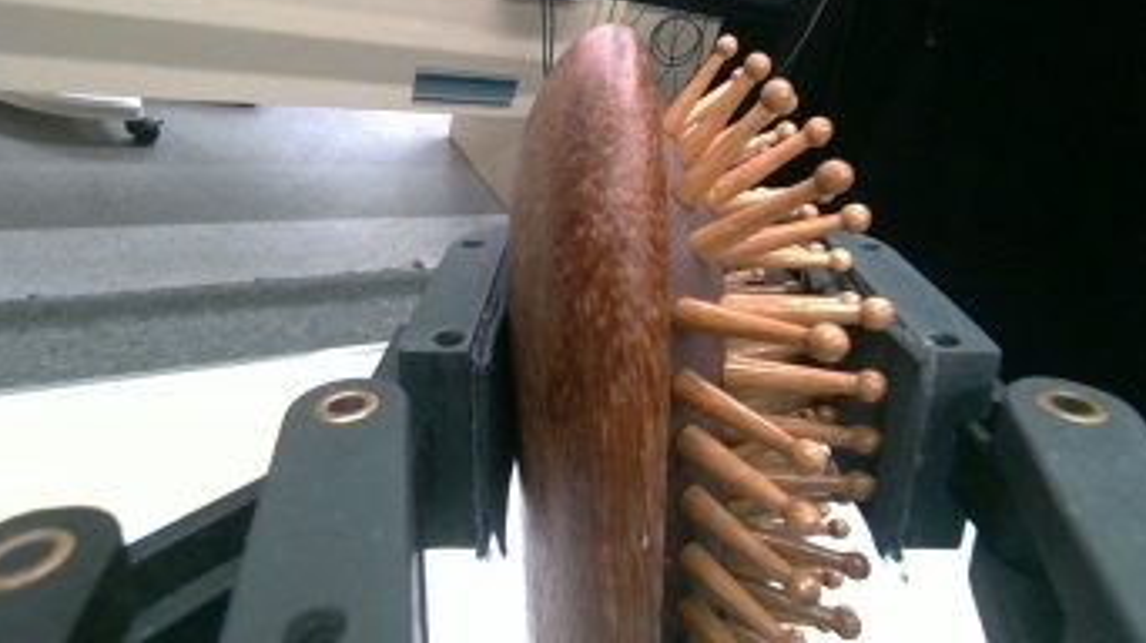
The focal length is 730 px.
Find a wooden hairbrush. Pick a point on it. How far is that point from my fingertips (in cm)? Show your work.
Where the fingertips would meet: at (653, 288), depth ≈ 11.4 cm
Wooden hairbrush: at (715, 544), depth ≈ 8.7 cm
Ahead = object depth - fingertip depth = 8.7 - 11.4 = -2.7 cm
Right of the fingertips ≈ 0.5 cm
Down from the fingertips ≈ 2.9 cm
Distance = sqrt(ahead^2 + right^2 + down^2) = sqrt((-2.7)^2 + 0.5^2 + 2.9^2) = 4.0 cm
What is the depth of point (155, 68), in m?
1.155
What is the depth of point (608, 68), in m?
0.083
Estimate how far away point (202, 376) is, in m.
0.360
